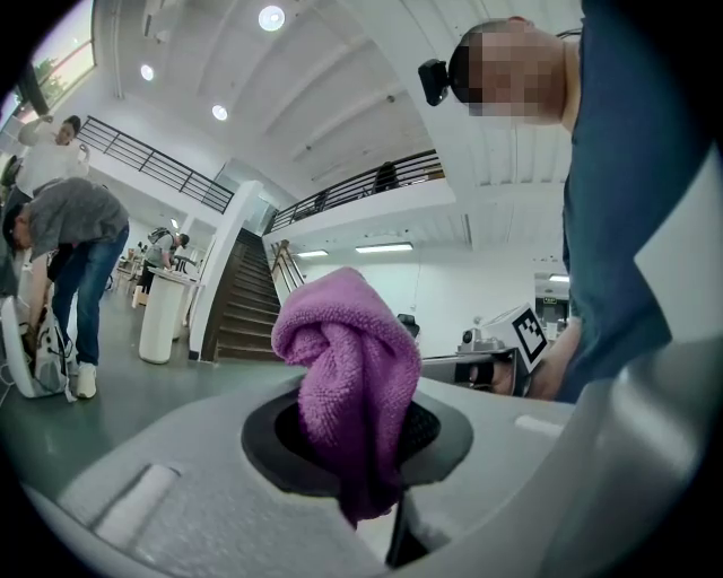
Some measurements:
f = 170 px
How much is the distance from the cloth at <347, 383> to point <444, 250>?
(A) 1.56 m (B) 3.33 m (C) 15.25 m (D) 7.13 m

B

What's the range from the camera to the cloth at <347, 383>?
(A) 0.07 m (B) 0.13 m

A

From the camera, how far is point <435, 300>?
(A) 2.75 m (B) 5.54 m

A

